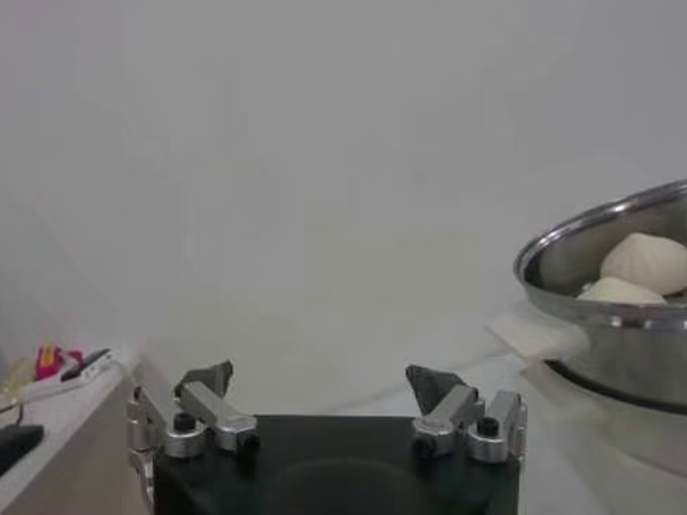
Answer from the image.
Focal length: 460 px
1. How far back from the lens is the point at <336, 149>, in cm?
Depth: 64.8 centimetres.
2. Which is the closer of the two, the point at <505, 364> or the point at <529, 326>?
The point at <529, 326> is nearer.
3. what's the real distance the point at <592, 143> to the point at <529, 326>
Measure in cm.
Straight line: 41.5 centimetres.
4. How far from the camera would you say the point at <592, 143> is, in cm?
Maybe 66.1 centimetres.
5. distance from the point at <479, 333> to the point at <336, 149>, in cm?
They're about 34.8 centimetres apart.
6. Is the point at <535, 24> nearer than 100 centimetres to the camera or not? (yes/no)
yes
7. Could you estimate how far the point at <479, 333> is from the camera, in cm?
Estimated at 71.2 centimetres.
